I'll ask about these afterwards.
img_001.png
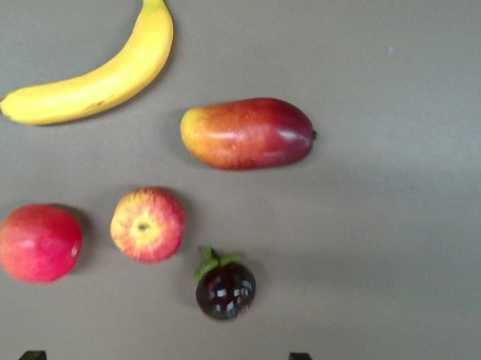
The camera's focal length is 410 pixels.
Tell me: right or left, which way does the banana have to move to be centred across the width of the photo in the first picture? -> right
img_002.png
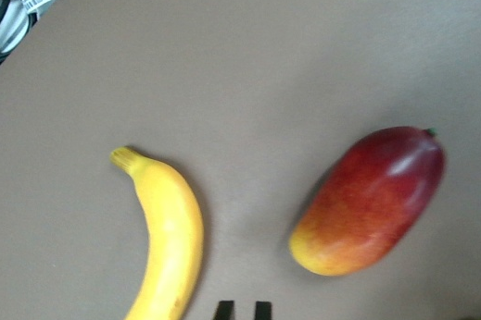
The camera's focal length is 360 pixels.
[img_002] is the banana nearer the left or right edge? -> left
